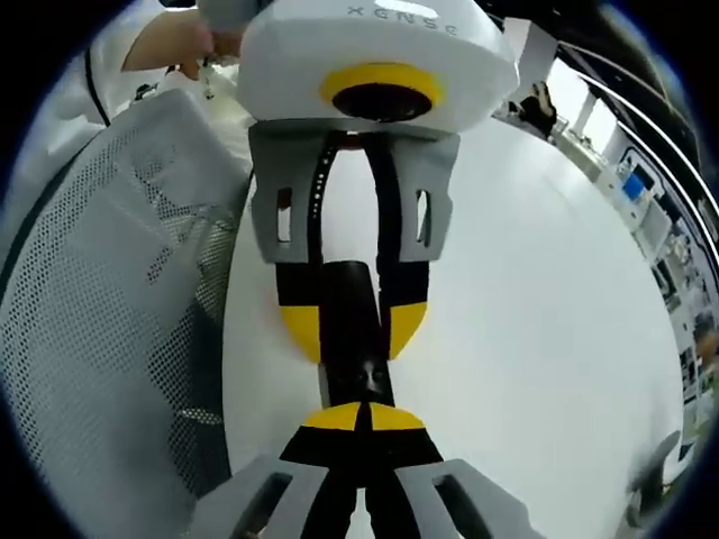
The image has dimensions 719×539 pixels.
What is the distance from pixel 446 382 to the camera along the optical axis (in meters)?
0.147

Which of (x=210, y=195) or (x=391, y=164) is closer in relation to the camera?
(x=391, y=164)

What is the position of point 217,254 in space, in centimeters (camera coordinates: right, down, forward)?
(-15.6, -3.7, 22.4)

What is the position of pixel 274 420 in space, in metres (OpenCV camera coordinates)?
(-0.053, 0.082, 0.125)

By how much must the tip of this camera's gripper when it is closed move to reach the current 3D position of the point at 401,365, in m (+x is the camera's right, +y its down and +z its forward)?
(0.016, -0.004, 0.024)

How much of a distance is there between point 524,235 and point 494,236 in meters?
0.057

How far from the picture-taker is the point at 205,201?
206mm

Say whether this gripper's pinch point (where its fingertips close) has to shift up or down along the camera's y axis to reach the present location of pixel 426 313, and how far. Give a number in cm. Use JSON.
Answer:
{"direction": "up", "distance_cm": 3.6}

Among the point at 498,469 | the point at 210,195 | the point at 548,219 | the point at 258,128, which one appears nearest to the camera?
the point at 258,128

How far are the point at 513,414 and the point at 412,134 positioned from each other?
0.632 feet

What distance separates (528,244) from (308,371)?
27.5 cm

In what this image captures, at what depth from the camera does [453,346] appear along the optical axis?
16.1cm

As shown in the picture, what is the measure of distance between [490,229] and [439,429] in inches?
8.40

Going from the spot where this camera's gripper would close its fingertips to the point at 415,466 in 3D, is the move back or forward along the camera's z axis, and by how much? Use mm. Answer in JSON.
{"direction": "back", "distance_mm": 77}

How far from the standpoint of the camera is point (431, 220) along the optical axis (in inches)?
3.94

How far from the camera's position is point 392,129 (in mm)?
77

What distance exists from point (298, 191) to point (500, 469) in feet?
0.702

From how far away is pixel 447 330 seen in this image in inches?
6.59

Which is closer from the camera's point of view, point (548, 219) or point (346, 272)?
point (346, 272)

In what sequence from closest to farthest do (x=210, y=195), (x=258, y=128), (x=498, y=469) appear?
(x=258, y=128) → (x=498, y=469) → (x=210, y=195)

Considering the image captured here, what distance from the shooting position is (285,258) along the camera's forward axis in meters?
0.102

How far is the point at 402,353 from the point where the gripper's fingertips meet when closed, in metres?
0.035

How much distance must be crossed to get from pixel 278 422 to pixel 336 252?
13.7 cm

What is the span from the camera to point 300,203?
0.091 metres

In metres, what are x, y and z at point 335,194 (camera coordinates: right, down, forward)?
(-0.026, -0.098, 0.235)

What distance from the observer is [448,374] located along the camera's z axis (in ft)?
0.492

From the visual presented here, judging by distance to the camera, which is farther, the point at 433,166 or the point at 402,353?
the point at 402,353
